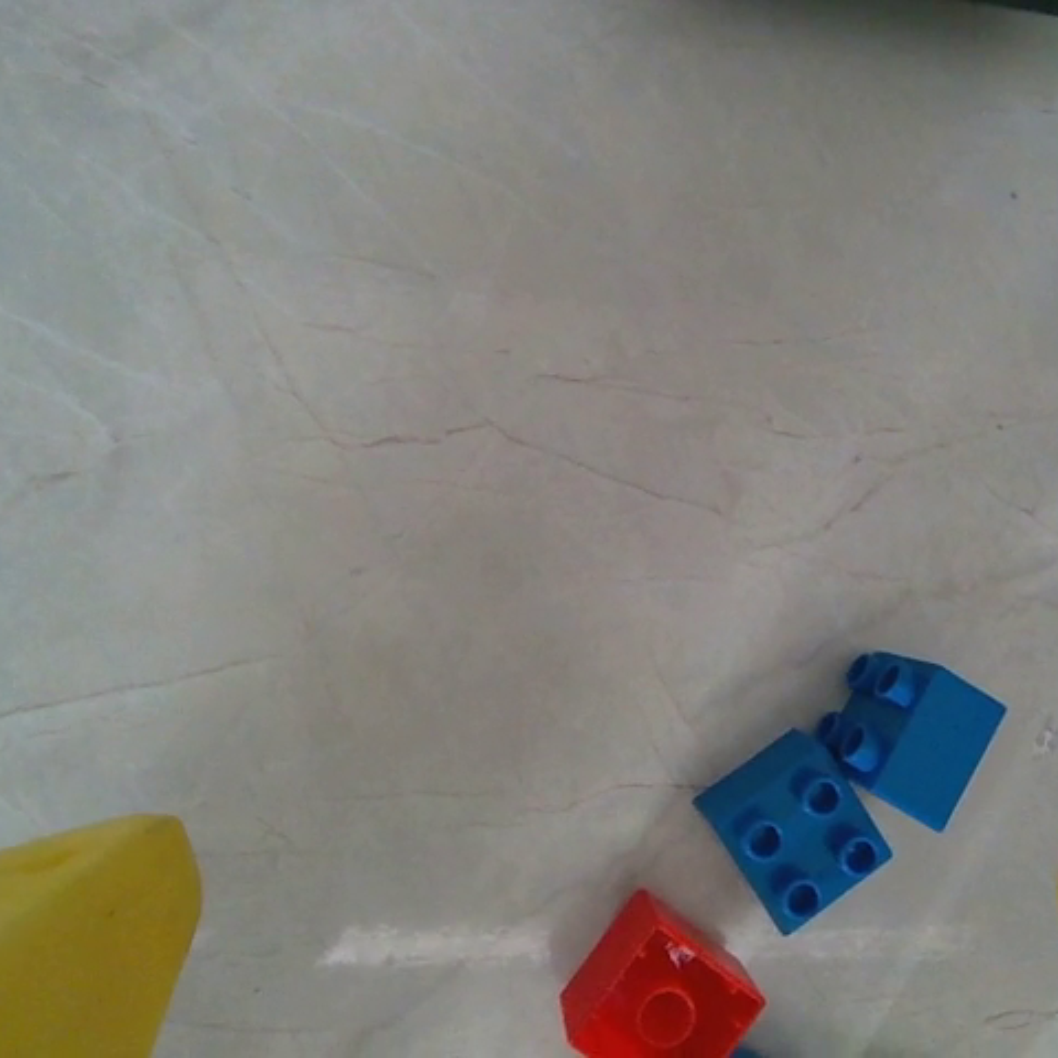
Suppose you trimmed away the right half of the picture. Would most of the blue lego near [787, 816] remain? No.
To reach the blue lego near [787, 816] from the image centre, should the gripper move away from or towards the image's right edge? Towards.
